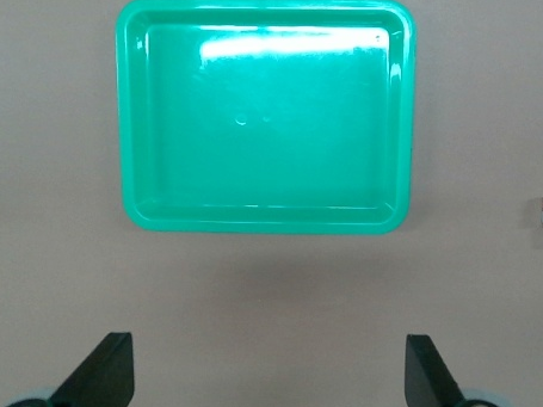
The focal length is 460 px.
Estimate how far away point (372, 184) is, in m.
0.554
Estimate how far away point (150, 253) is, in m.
0.571
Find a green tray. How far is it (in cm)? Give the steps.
Position in the image: (266, 116)
Edge pixels: (118, 114), (412, 117)
Apparent span = √((412 − 118)² + (117 − 114)²) = 294 px
Real span ≈ 32.9 cm
Distance from the camera = focal length × real span ÷ apparent span = 460 × 32.9 ÷ 294 = 51.5 cm
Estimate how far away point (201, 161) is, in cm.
55.4
